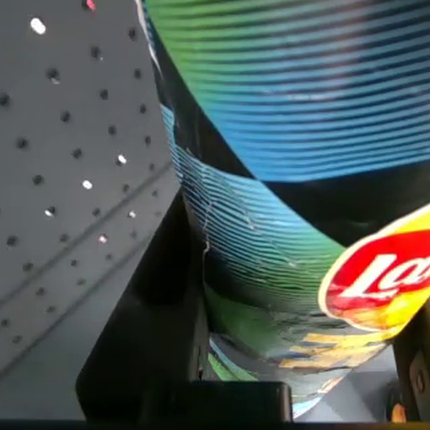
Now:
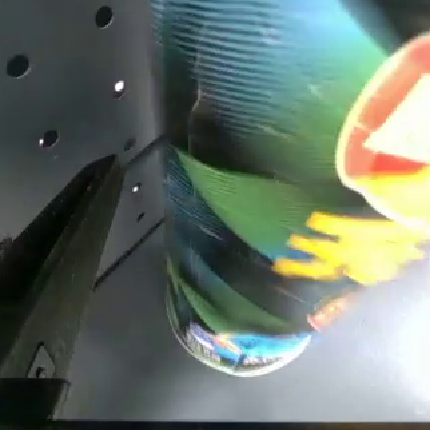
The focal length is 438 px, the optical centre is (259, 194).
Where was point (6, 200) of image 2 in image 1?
[30, 243]
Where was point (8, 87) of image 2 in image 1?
[34, 190]
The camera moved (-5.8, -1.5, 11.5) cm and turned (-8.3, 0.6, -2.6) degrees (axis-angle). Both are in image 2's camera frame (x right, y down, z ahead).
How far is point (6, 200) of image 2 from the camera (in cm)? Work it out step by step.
Same point in image 1: (30, 243)
Lens distortion: small
Without the rotation = (30, 243) rotated by (8.3, -0.6, 2.6) degrees = (24, 169)
Parallax in y = 169 − 200 = -31 px
Pixels from centre = 169 − 194 = -25 px
Depth = (focal length × move down − pixels from centre × move ahead) ÷ parallax = (438 × (-1.5) − (-25) × 11.5) ÷ (-31) = (-657 − (-287.5)) ÷ (-31) = -369.5 ÷ (-31) = 11.9 cm
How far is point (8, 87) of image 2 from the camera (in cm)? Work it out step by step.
Same point in image 1: (34, 190)
Lens distortion: small
Without the rotation = (34, 190) rotated by (8.3, -0.6, 2.6) degrees = (27, 115)
Parallax in y = 115 − 87 = 28 px
Pixels from centre = 115 − 194 = -79 px
Depth = (focal length × move down − pixels from centre × move ahead) ÷ parallax = (438 × (-1.5) − (-79) × 11.5) ÷ 28 = (-657 − (-908.5)) ÷ 28 = 251.5 ÷ 28 = 9.0 cm
